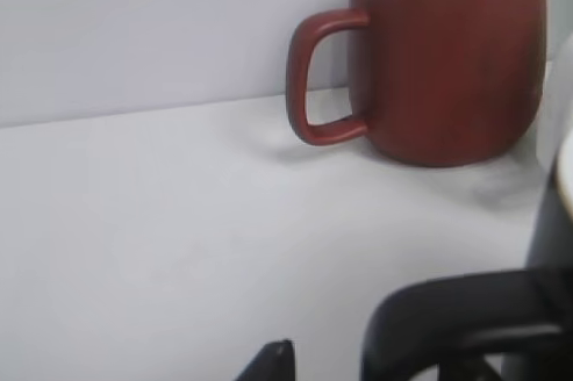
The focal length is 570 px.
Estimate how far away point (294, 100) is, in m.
0.238
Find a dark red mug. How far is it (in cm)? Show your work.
Location: (446, 58)
Edges: (287, 69), (543, 69)
Size in the image = 543 - 287 = 256 px
Real size ~ 10.9 cm
Distance = focal length * real size / size in the image = 570 * 10.9 / 256 = 24.3 cm
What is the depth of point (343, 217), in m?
0.228
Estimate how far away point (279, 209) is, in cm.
23.6
